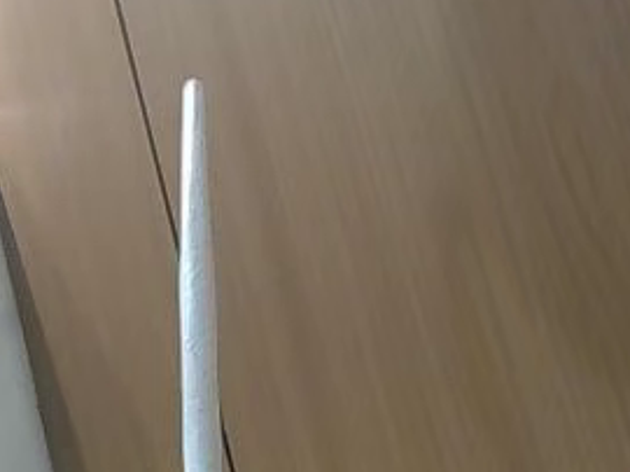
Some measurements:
- How far does point (311, 59) lie from the point of view of this shot? A rough figure will do. Write numbers in words.
- Four hundred seventy-eight millimetres
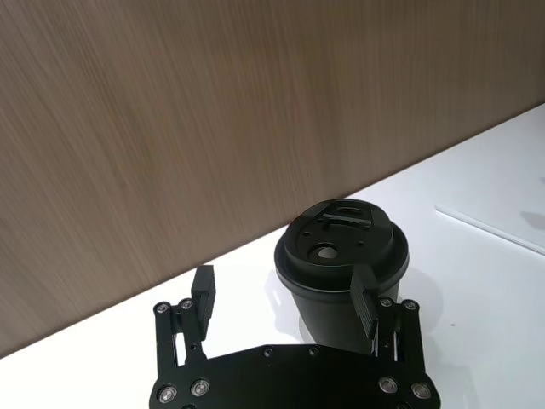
- How far does point (186, 388) lie from the point of view of this shot? A rough figure will do. Write numbers in words.
- One hundred eight millimetres
